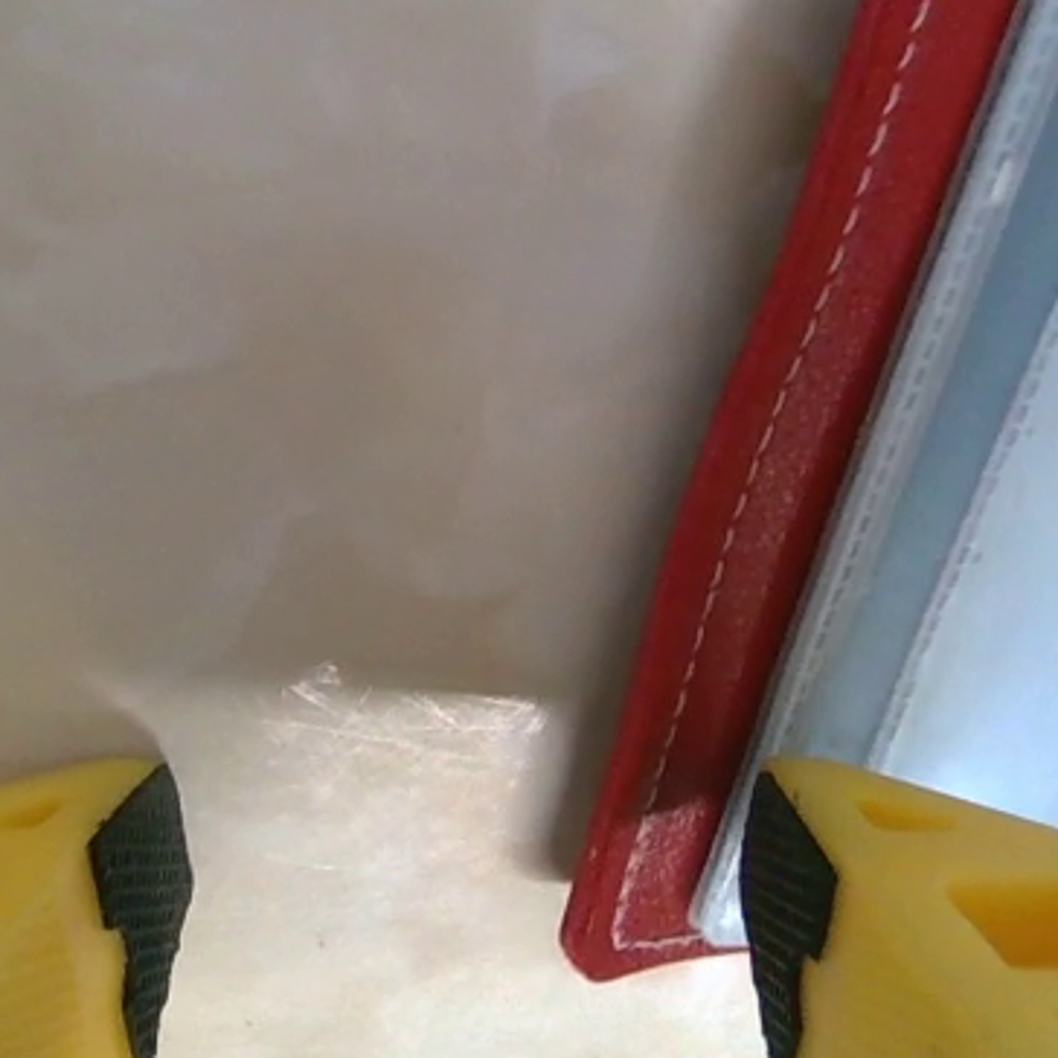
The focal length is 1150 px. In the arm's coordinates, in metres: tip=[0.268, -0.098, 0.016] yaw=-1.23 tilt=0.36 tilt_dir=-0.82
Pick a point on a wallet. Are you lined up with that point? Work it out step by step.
Wallet: pixel (1036, 513)
Where the gripper would land: (439, 765)
Gap right in the image ≈ 0.050 m
Gap up in the image ≈ 0.022 m
Image right, in the arm's axes = (cos(yaw), sin(yaw)) = (cos(-1.23), sin(-1.23)) = (0.334, -0.942)
Image up, in the arm's axes = (-sin(yaw), cos(yaw)) = (0.942, 0.334)
Move = gap right × image right + gap up × image up = 0.050 × (0.334, -0.942) + 0.022 × (0.942, 0.334) = (0.037, -0.040) m
Goal = tip + move = (0.268, -0.098) + (0.037, -0.040) = (0.305, -0.138) m
Length of the move = √(0.037² + (-0.040)²) = 0.054 m
Lined up (within 0.02 m)? 0.054 ≥ 0.02, so no
